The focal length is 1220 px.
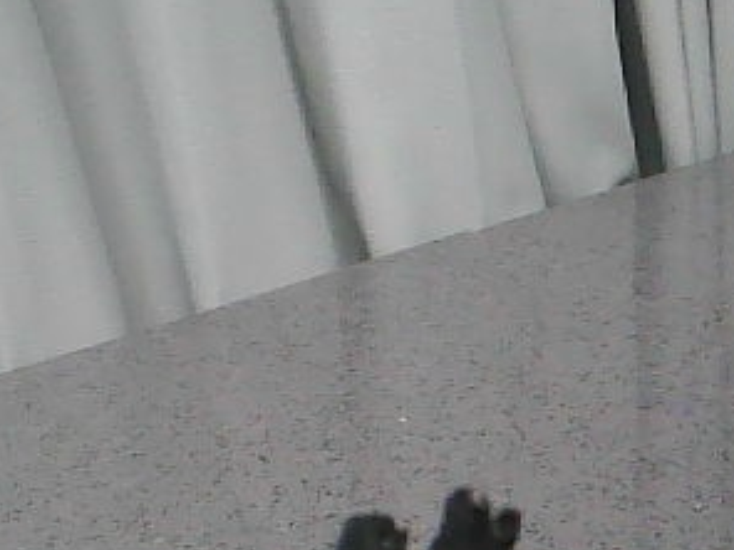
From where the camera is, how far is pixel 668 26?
2.620 ft

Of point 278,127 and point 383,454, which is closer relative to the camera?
point 383,454

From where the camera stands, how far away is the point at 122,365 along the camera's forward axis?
63.0cm

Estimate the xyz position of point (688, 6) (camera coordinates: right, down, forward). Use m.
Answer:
(0.211, -0.177, 0.794)

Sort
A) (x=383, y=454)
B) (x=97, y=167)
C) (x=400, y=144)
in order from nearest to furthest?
1. (x=383, y=454)
2. (x=97, y=167)
3. (x=400, y=144)

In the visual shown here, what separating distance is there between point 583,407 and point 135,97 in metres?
0.294

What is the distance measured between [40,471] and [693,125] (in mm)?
505

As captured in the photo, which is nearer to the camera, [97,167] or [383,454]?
[383,454]

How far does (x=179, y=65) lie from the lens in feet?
2.102

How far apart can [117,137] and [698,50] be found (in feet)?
1.290

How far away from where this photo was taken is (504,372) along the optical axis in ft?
1.874

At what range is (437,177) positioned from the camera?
74.1cm

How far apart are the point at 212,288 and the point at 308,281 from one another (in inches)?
2.23

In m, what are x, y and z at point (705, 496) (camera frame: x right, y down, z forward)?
(0.126, 0.083, 0.454)

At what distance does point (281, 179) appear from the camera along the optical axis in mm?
696

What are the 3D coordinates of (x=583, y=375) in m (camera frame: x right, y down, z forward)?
(0.100, 0.046, 0.558)

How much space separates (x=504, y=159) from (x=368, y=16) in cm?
13.1

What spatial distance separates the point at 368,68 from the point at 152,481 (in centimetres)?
29.4

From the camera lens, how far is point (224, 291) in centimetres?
69.3

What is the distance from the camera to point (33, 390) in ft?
2.027

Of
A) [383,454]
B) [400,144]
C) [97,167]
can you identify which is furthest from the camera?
[400,144]

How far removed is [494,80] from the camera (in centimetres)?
74.0
